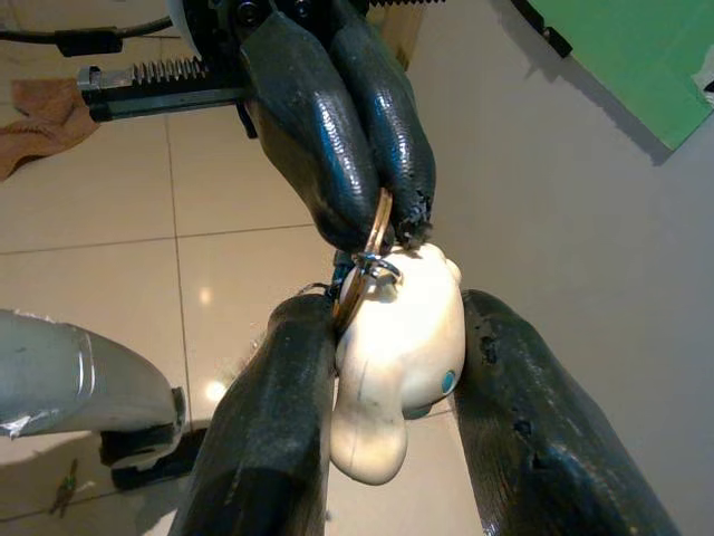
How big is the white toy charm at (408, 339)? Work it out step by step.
Physical span ≈ 4.3 cm
Opposite edges: (343, 472), (449, 259)
Span in the image = √((449 − 343)² + (472 − 259)²) = 238 px
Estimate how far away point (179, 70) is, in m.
0.133
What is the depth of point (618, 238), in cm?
54.6
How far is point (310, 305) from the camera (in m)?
0.081
